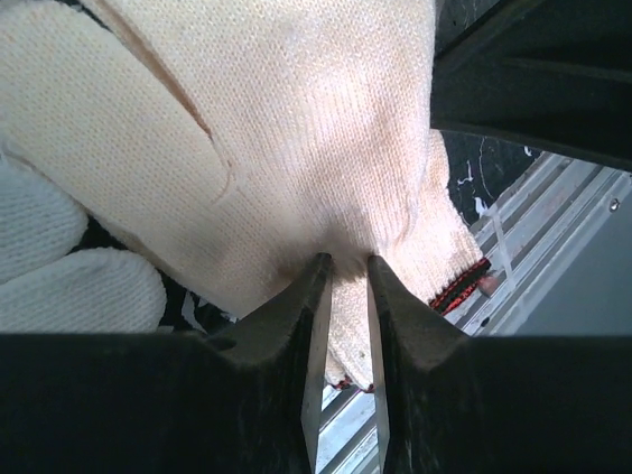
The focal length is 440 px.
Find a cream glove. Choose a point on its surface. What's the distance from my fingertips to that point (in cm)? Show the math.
Where the fingertips would meet: pixel (347, 264), depth: about 14.9 cm
Cream glove: pixel (252, 137), depth: about 11.4 cm
Forward = object depth - fingertip depth = 11.4 - 14.9 = -3.5 cm
Right of the fingertips: about -2.5 cm
Down from the fingertips: about -3.7 cm
Total distance = sqrt(forward^2 + right^2 + down^2) = sqrt((-3.5)^2 + (-2.5)^2 + (-3.7)^2) = 5.7 cm
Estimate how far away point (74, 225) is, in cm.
10.2
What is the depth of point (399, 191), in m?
0.138
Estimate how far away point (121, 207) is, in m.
0.103
